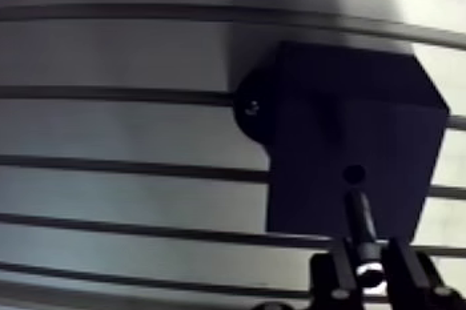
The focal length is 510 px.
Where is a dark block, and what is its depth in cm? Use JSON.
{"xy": [316, 128], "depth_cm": 21.4}
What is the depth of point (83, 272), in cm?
36.3
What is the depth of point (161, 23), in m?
0.254
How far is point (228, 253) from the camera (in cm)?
34.9
